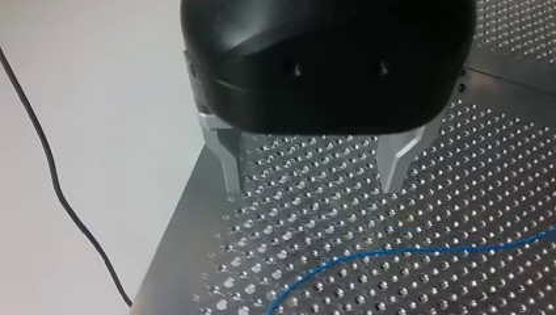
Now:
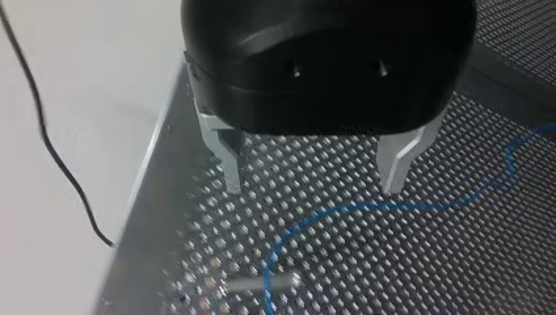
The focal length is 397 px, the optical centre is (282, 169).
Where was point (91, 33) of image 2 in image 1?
[131, 104]
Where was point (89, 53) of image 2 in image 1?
[127, 121]
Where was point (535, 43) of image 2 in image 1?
out of view
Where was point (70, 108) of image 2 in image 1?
[101, 171]
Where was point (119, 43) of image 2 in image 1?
[156, 111]
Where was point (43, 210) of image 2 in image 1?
[60, 269]
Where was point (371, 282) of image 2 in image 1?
out of view
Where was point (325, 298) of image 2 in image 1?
out of view
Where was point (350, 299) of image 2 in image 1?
out of view
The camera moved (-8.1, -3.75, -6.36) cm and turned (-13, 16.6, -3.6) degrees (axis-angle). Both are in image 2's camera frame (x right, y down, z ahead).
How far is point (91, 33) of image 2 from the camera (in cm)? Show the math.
Match in image 1: (131, 104)
Lens distortion: small
Corrected for the turn = (131, 104) rotated by (13, -16.6, 3.6) degrees = (-33, -33)
Disparity in x = -33 - 91 = -124 px
Pixels from centre = -33 - 282 = -315 px
Depth = (focal length * move right - pixels from centre * move ahead) / disparity = (397 * (-8.1) - (-315) * (-6.36)) / (-124) = (-3215.7 - 2003.4) / (-124) = -5219.1 / (-124) = 42.1 cm
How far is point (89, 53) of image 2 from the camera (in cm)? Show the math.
Match in image 1: (127, 121)
Lens distortion: small
Corrected for the turn = (127, 121) rotated by (13, -16.6, 3.6) degrees = (-37, -11)
Disparity in x = -37 - 89 = -126 px
Pixels from centre = -37 - 282 = -319 px
Depth = (focal length * move right - pixels from centre * move ahead) / disparity = (397 * (-8.1) - (-319) * (-6.36)) / (-126) = (-3215.7 - 2028.84) / (-126) = -5244.54 / (-126) = 41.6 cm
